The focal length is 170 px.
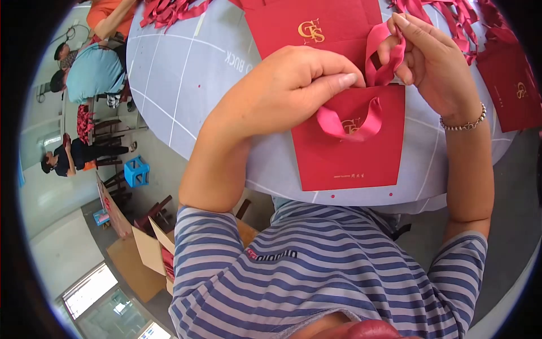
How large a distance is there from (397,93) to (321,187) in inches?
6.07

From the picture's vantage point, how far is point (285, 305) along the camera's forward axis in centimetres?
14.3

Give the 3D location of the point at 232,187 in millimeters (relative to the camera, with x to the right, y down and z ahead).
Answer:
(-74, 25, 235)

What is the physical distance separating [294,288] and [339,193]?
143 millimetres

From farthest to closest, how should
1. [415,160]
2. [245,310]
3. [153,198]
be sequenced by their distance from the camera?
[153,198], [415,160], [245,310]

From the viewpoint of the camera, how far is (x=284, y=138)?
24.0 centimetres

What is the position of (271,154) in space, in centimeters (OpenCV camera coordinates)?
(-2.1, -2.2, 25.4)

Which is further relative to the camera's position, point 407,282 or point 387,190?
point 387,190

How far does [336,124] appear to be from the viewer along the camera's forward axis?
0.17m

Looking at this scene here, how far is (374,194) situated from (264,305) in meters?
0.20

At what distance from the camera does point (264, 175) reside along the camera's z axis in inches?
10.52

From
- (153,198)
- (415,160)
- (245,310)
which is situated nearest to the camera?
(245,310)

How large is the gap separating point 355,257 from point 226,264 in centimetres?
16.6

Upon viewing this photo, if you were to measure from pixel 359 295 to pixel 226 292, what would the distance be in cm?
14.6

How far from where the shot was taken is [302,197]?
10.13 inches

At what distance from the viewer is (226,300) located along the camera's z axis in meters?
0.14

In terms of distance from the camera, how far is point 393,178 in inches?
8.30

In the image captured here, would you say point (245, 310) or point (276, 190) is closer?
point (245, 310)

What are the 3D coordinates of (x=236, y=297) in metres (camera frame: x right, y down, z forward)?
(-0.052, 0.134, 0.142)

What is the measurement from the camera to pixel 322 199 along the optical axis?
250 millimetres

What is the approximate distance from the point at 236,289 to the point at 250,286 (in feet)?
0.05

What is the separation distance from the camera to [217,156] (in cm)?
17.0
